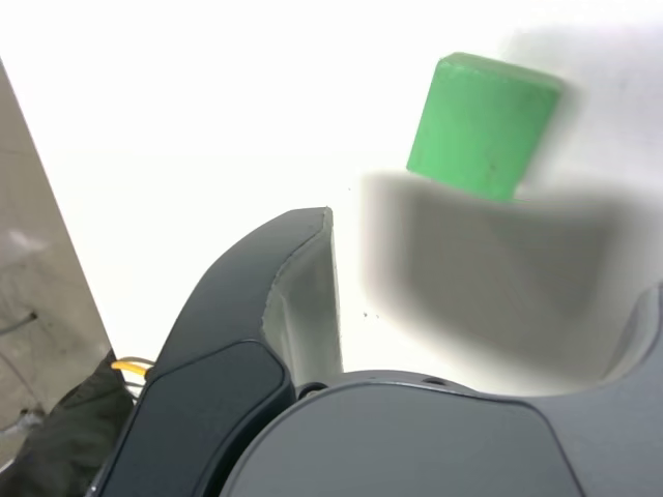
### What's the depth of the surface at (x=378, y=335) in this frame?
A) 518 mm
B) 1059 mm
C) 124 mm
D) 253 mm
D) 253 mm

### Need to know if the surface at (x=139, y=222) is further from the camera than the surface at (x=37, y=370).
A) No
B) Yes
A) No

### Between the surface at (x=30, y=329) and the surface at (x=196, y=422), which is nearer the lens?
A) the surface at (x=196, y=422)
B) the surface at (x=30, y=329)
A) the surface at (x=196, y=422)

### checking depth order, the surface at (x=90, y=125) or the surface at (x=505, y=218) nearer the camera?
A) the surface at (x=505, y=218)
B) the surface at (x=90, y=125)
A) the surface at (x=505, y=218)

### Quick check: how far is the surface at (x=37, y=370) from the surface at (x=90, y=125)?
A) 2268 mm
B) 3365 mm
A) 2268 mm

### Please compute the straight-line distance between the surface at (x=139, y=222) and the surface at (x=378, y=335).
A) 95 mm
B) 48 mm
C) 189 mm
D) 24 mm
C) 189 mm

